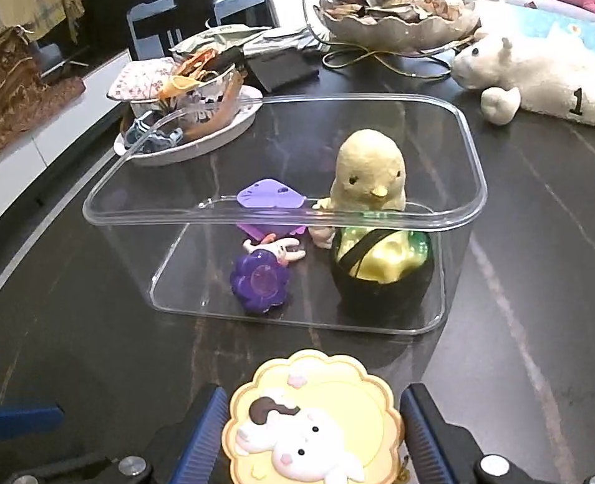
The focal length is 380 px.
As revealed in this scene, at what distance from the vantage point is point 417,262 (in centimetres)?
19.8

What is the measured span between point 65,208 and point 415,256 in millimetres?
421

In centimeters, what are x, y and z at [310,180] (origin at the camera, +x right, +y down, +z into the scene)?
(1.1, -5.3, 32.7)

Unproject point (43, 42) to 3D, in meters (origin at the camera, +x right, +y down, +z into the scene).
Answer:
(-1.205, -0.988, 1.348)

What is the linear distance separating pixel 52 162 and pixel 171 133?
1236 mm

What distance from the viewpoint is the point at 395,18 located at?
0.46 metres

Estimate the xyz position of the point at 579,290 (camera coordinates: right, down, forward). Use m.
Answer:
(0.205, 0.029, 0.222)

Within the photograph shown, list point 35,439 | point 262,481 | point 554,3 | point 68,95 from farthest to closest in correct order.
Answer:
point 554,3 → point 68,95 → point 35,439 → point 262,481

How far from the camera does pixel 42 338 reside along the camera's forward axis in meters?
0.27

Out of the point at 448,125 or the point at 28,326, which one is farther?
the point at 28,326

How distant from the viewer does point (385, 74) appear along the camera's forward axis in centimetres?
57.0

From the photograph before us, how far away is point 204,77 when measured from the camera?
0.45 m

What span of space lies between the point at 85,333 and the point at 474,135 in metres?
0.44

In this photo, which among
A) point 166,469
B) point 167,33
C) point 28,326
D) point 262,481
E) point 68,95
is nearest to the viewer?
point 166,469

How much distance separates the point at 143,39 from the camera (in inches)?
69.48

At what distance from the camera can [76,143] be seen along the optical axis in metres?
1.31

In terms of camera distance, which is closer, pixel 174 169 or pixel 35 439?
pixel 35 439

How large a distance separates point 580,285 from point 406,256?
15.5 cm

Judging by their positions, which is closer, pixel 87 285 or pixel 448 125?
pixel 448 125

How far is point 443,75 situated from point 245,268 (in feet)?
1.64

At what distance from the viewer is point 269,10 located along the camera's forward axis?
2309 mm

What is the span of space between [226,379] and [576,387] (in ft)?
0.71

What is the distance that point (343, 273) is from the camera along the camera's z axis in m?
0.21
